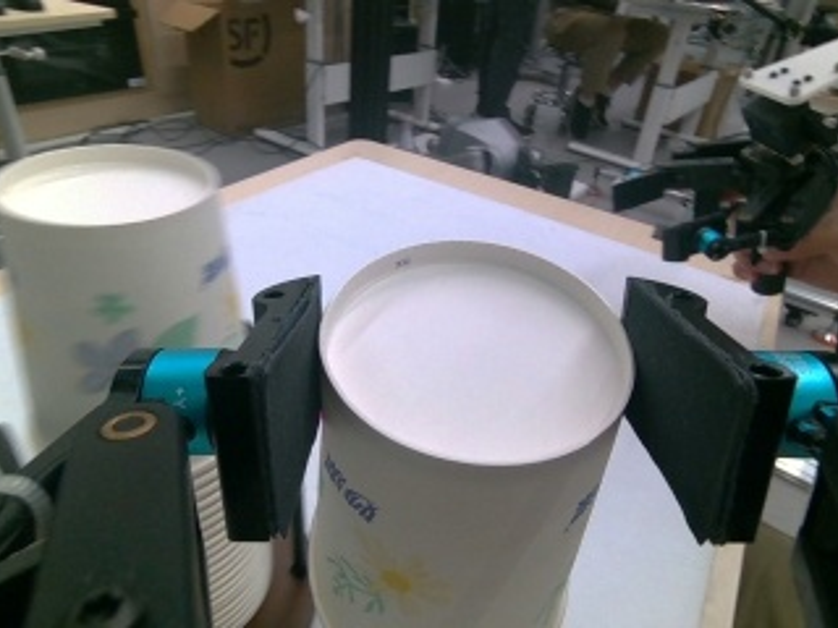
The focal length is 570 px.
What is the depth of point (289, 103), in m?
2.709
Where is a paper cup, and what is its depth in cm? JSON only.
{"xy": [477, 359], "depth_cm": 9.1}
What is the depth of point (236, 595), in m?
0.216
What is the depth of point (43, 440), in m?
0.161
